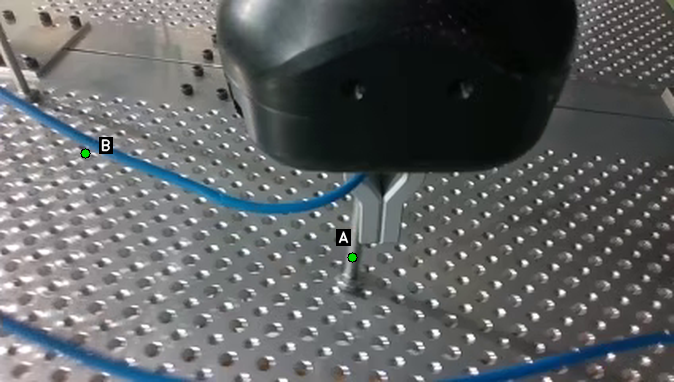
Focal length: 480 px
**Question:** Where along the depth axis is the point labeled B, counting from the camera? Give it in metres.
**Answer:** 0.358m.

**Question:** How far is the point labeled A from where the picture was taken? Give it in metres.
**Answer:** 0.275m.

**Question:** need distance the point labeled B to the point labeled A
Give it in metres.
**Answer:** Roughly 0.222m.

